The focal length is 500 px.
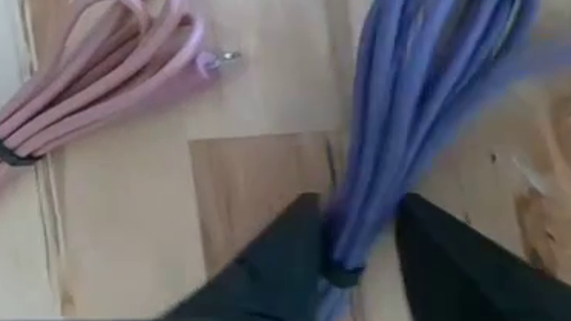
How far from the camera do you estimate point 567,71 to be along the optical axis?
0.275 feet

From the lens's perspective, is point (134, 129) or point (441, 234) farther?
point (134, 129)

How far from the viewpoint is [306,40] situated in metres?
0.102

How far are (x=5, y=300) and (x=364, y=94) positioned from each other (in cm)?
11.2

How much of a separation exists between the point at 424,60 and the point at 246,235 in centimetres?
5.6

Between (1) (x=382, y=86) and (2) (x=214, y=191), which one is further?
(2) (x=214, y=191)

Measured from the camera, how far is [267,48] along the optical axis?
0.105m

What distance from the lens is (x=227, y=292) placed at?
65 mm

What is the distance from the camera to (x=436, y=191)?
0.097 meters

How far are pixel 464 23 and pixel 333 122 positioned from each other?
0.033 m

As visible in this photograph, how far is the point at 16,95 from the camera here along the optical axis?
0.114 metres

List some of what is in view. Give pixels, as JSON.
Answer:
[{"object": "pink cable", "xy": [48, 94]}, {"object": "coiled purple USB cable", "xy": [422, 80]}]

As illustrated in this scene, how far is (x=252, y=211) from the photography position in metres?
0.111

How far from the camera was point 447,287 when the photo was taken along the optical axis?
0.244 ft

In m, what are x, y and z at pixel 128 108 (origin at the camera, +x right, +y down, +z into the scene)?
(-0.033, -0.011, 0.107)

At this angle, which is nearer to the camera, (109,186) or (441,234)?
(441,234)

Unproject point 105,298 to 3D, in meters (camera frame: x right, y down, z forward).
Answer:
(-0.044, 0.034, 0.128)

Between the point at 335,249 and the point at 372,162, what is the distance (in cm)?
1.8
